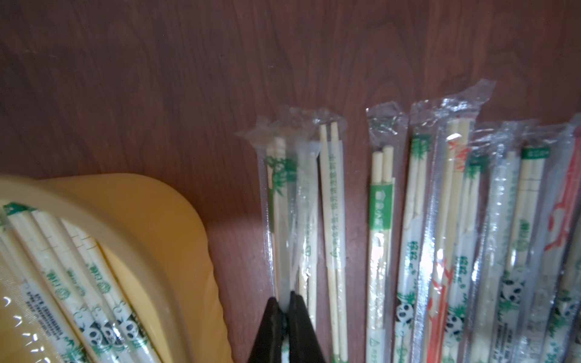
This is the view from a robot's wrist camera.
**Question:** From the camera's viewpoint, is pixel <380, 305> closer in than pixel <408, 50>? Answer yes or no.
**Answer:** no

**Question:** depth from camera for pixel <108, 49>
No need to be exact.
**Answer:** ~10 cm

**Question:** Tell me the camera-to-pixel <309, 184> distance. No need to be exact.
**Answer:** ~12 cm

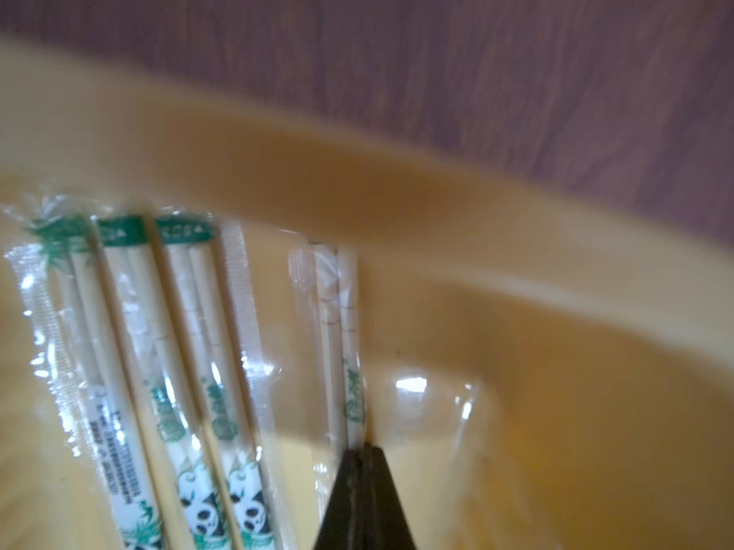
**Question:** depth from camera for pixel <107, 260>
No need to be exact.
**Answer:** ~8 cm

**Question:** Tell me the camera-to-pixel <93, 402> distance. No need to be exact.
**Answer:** ~9 cm

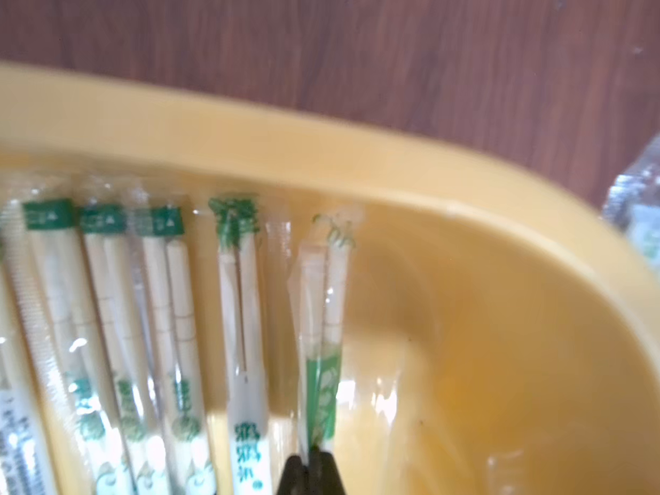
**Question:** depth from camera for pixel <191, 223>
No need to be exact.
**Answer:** ~9 cm

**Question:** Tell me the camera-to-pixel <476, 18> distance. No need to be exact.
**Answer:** ~9 cm

